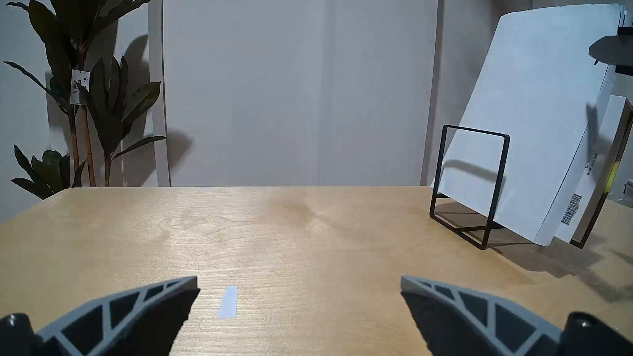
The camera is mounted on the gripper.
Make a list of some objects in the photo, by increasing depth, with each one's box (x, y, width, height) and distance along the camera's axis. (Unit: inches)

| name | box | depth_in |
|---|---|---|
| white paper strip | [218, 285, 20, 34] | 9.6 |
| white book | [438, 4, 187, 241] | 12.7 |
| black wire bookend | [430, 124, 80, 126] | 15.4 |

